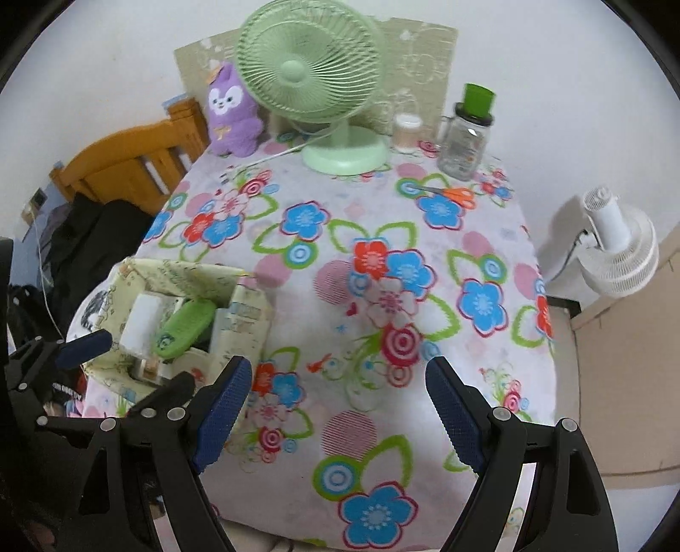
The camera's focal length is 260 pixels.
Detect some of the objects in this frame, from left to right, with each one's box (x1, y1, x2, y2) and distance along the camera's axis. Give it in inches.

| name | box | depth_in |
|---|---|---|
| fabric storage box | [84, 258, 273, 403] | 9.8 |
| purple plush toy | [208, 62, 264, 157] | 16.9 |
| small lidded jar | [392, 113, 423, 153] | 16.5 |
| orange scissors | [409, 185, 476, 210] | 16.1 |

